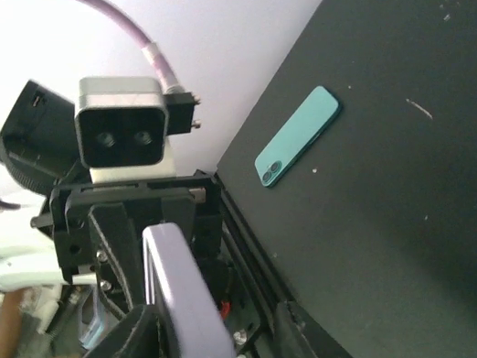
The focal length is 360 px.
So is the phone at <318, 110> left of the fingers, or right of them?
Right, that's it.
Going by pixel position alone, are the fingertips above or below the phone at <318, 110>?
In the photo, the fingertips are below the phone at <318, 110>.
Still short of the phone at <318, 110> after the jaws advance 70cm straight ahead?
no
